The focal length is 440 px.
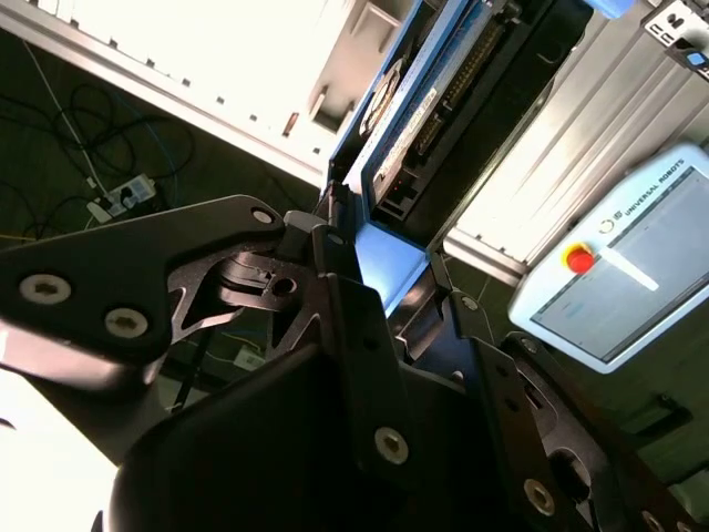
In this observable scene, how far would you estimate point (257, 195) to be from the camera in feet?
4.681

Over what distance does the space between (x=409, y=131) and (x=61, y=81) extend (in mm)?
1492

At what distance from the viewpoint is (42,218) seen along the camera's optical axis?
4.757 feet

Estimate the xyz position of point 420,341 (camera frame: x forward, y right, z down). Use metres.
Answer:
(0.124, 0.019, 0.022)

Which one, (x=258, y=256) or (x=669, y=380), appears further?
(x=669, y=380)

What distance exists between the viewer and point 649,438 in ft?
6.519

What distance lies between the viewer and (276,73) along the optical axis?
1.552 ft

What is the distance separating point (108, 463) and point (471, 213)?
54.3 centimetres

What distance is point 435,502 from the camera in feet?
0.215

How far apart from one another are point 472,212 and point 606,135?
175mm

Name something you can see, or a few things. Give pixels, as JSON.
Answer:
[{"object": "disk", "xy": [383, 98]}]

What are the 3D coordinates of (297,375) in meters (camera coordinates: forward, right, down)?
(0.076, -0.010, 0.019)

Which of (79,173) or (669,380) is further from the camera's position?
(669,380)

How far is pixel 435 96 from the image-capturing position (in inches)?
4.93

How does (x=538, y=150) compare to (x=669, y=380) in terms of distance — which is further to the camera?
(x=669, y=380)

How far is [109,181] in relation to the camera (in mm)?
1397

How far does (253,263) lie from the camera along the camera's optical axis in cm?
10.3

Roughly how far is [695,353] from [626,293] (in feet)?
5.265
